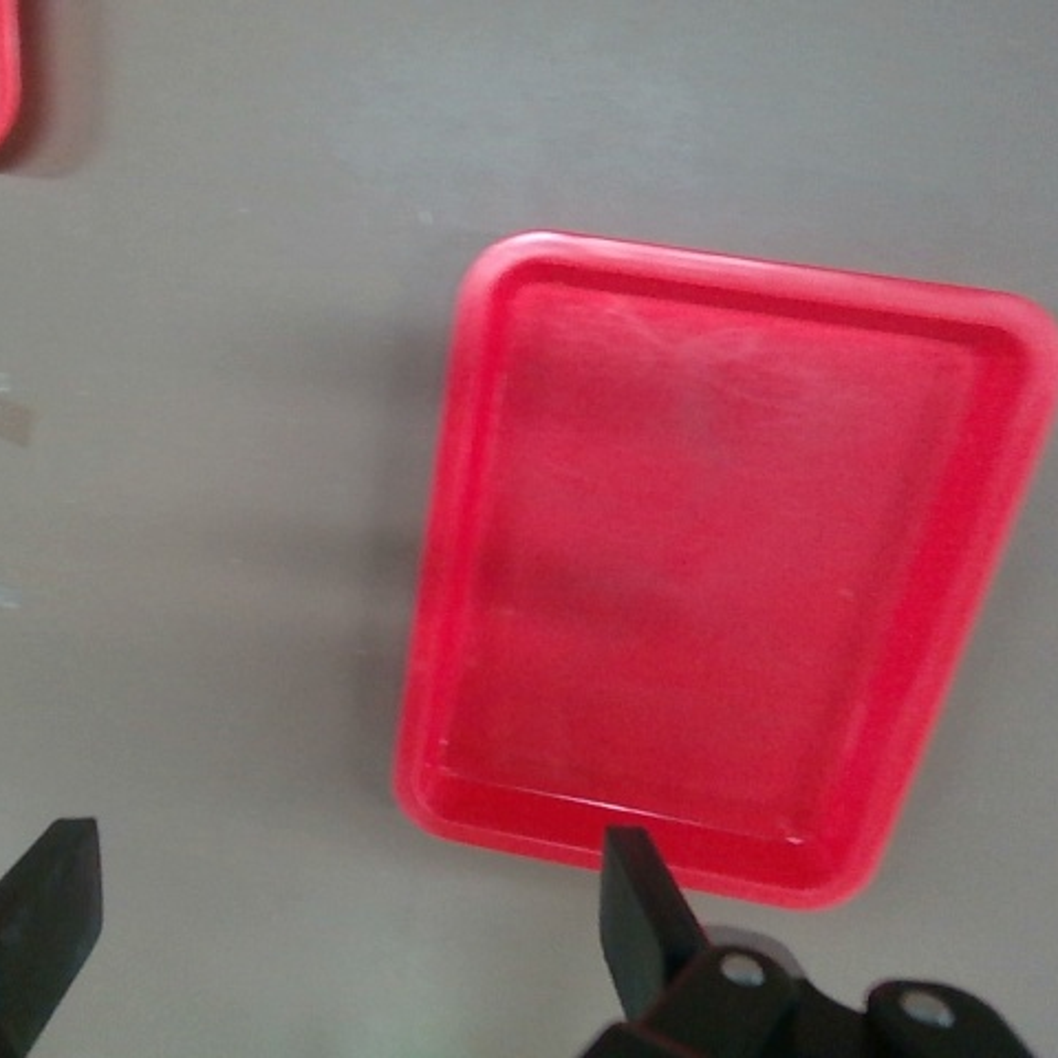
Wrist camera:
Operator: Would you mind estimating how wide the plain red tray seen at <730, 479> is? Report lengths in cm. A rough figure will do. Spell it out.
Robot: twenty-six centimetres
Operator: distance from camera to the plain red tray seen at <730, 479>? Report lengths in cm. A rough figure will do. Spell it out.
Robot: forty-three centimetres
